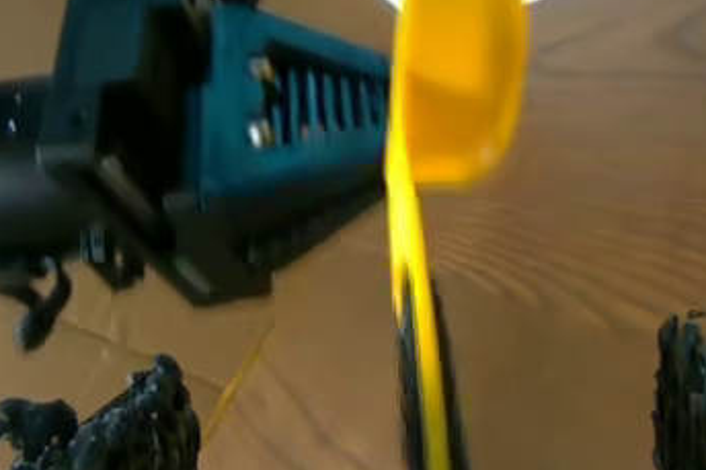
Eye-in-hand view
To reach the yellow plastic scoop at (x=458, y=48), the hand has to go right.
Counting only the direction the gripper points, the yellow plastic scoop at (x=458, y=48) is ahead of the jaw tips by six centimetres.
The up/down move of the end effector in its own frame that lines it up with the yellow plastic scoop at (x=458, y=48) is four centimetres up.
